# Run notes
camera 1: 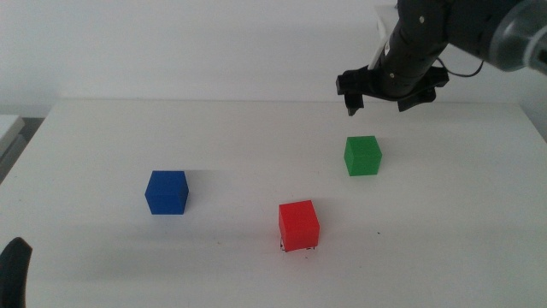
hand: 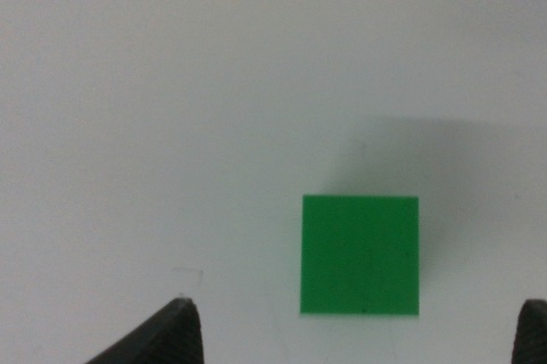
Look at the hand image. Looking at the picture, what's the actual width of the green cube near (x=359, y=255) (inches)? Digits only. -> 1.9
